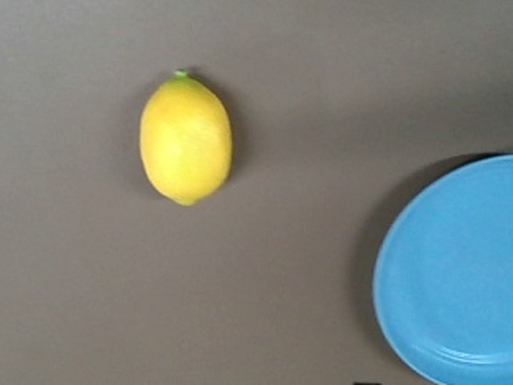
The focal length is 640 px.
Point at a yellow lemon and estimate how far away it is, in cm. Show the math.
Pixel: (184, 140)
Opposite edges: (185, 73), (185, 204)
Apparent span = 204 − 73 = 131 px
Real span ≈ 9.0 cm
Depth = focal length × real span ÷ apparent span = 640 × 9.0 ÷ 131 = 44.0 cm
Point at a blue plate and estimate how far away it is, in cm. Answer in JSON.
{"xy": [512, 273], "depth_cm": 48.8}
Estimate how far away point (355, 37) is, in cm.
44.8
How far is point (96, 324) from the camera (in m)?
0.526
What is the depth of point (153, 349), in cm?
53.0
